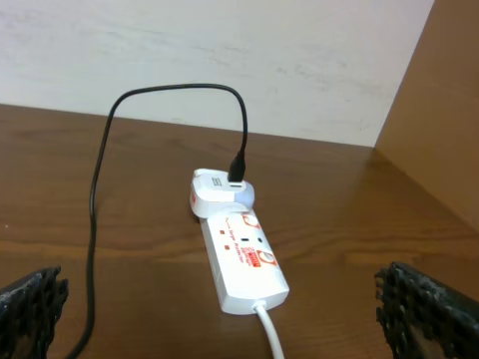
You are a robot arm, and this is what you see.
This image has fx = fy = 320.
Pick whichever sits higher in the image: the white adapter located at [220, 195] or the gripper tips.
the white adapter located at [220, 195]
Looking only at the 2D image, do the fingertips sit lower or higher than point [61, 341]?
higher
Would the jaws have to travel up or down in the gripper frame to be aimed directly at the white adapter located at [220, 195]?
down
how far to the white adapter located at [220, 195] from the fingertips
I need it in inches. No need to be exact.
10
